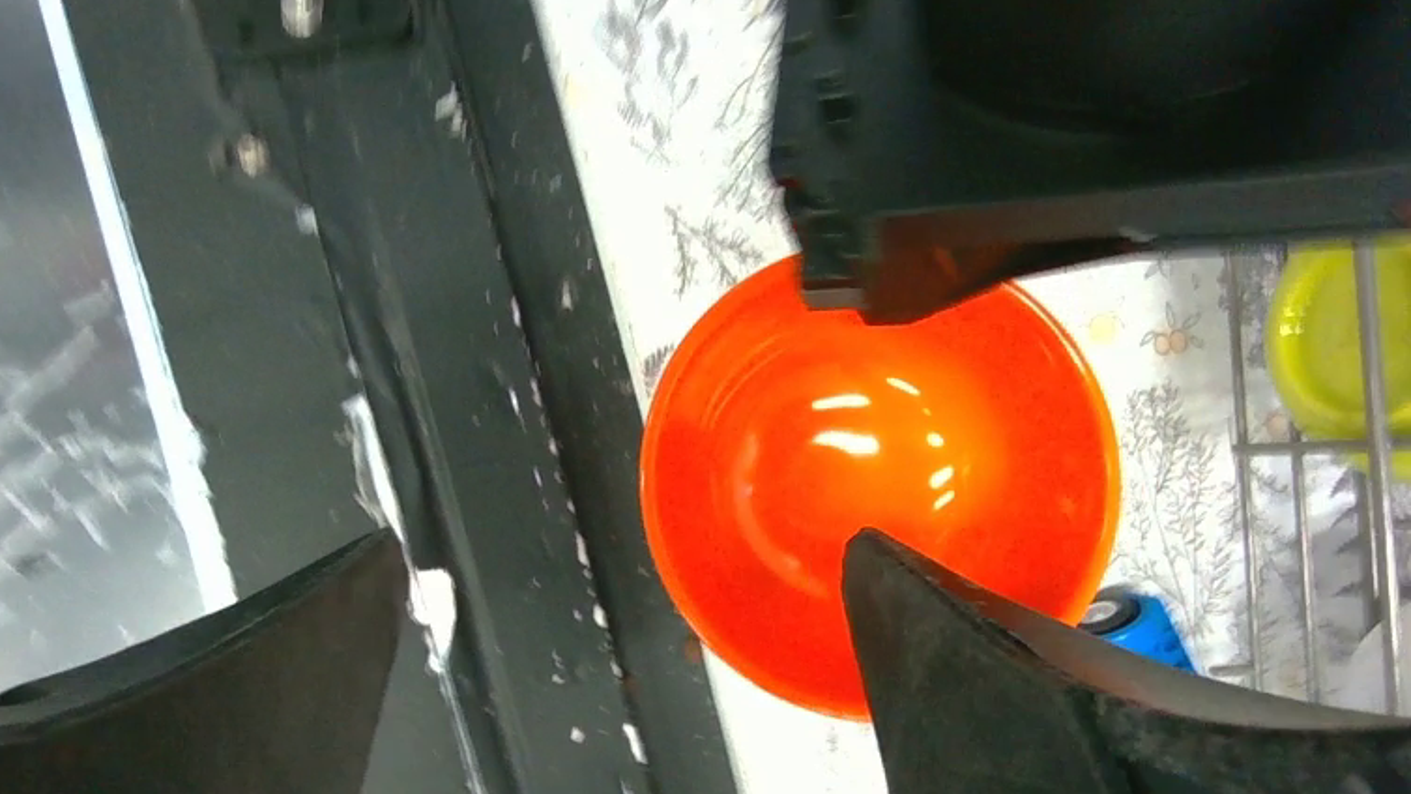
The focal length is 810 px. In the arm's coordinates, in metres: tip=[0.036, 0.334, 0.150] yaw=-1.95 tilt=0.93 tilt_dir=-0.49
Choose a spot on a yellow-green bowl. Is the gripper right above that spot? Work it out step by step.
Yellow-green bowl: at (1314, 326)
Going straight down, the gripper lands at: (563, 517)
Error right in the image ~ 0.248 m
Error up in the image ~ 0.064 m
Image right, in the arm's axes = (cos(yaw), sin(yaw)) = (cos(-1.95), sin(-1.95)) = (-0.370, -0.929)
Image up, in the arm's axes = (-sin(yaw), cos(yaw)) = (0.929, -0.370)
Move = error right * image right + error up * image up = 0.248 * (-0.370, -0.929) + 0.064 * (0.929, -0.370) = (-0.032, -0.254) m
Target = tip + move = (0.036, 0.334) + (-0.032, -0.254) = (0.004, 0.080) m
Distance to move = sqrt((-0.032)**2 + (-0.254)**2) = 0.256 m
Lined up (within 0.02 m)? 0.256 >= 0.02, so no
